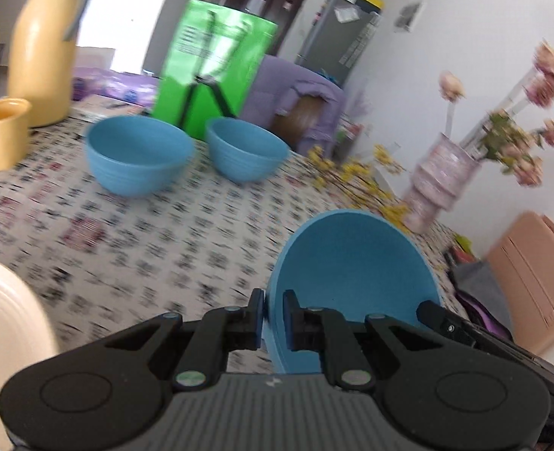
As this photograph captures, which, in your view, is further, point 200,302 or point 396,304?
point 200,302

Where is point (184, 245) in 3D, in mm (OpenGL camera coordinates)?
(-109, -23, -321)

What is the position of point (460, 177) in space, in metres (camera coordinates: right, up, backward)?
(0.429, 0.113, -0.555)

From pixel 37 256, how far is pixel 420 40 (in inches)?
87.73

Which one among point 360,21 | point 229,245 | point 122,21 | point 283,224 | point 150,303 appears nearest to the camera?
point 150,303

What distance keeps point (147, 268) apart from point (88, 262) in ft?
0.212

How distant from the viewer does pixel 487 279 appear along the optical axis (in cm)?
49.2

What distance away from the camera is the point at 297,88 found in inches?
43.89

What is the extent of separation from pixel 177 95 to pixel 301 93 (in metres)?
0.756

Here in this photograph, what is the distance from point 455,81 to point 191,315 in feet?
2.267

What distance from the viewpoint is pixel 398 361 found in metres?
0.063

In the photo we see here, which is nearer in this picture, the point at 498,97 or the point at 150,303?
the point at 150,303

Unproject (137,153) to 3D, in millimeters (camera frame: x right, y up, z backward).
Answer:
(-212, 109, -383)

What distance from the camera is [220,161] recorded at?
1.434ft

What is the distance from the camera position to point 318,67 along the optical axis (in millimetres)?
2750

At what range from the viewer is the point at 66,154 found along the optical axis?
342 mm

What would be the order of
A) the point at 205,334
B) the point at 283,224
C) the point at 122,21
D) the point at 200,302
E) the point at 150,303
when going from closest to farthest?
the point at 205,334 < the point at 150,303 < the point at 200,302 < the point at 283,224 < the point at 122,21

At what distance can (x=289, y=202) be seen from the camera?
0.502m

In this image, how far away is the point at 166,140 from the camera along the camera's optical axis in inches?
15.11

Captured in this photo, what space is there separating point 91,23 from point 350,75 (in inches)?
112.38

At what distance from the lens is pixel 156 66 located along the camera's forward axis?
104.05 inches

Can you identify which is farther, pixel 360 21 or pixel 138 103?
pixel 360 21

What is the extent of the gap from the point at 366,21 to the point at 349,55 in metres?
0.468
